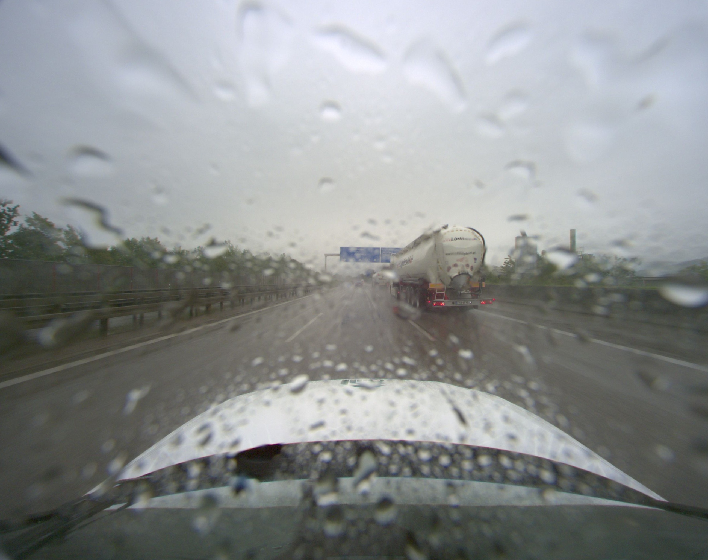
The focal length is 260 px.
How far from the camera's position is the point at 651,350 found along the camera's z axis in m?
5.52

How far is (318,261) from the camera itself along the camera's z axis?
65415 millimetres

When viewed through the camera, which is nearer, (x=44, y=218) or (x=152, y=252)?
(x=44, y=218)

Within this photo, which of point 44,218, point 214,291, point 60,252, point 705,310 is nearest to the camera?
point 705,310

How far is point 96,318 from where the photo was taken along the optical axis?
7700 mm

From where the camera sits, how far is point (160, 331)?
8.36 meters

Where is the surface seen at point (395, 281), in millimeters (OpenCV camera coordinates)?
(3126, 236, 22617)

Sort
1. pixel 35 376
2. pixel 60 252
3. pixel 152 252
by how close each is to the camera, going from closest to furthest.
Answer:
pixel 35 376
pixel 60 252
pixel 152 252

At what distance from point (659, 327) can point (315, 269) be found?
6085cm

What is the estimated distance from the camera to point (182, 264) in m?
44.5

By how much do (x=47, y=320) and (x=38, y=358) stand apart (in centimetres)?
173

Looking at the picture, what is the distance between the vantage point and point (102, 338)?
24.2 feet

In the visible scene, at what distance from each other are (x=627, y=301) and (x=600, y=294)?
3.89 ft

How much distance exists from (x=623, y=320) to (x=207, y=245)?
65730 millimetres

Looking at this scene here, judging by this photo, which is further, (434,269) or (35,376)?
(434,269)

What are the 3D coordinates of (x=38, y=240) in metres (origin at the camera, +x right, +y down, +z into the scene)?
(-31.31, -3.67, 25.86)

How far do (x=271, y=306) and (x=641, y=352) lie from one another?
1544 centimetres

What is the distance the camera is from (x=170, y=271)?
39231 millimetres

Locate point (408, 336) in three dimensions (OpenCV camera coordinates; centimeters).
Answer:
(187, 217, 1003)

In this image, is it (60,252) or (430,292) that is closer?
(430,292)

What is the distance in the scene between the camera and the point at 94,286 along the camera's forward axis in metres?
27.7

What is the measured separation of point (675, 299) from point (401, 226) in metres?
58.1

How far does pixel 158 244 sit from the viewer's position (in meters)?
39.6
